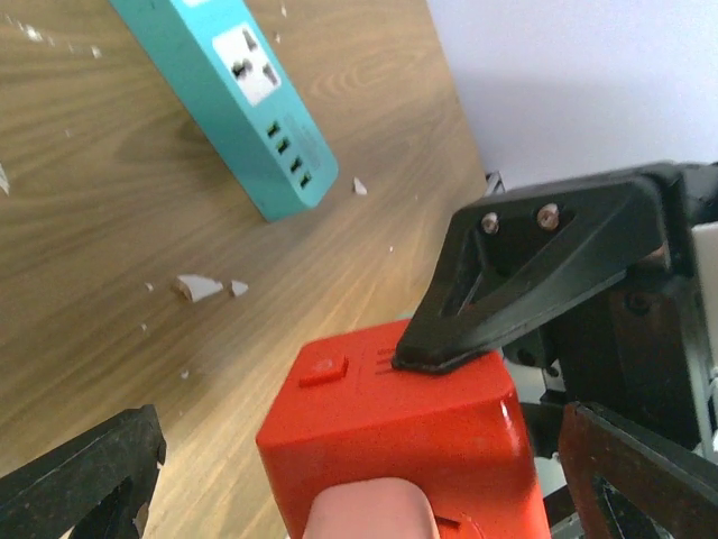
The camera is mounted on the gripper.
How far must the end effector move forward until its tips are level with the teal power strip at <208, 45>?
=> 15.5 centimeters
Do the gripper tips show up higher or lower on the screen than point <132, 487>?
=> Higher
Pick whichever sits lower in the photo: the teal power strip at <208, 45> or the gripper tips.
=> The gripper tips
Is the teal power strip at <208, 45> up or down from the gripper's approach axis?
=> Up
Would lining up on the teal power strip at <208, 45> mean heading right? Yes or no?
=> No
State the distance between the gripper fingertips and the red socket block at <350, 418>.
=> 0.4 centimeters
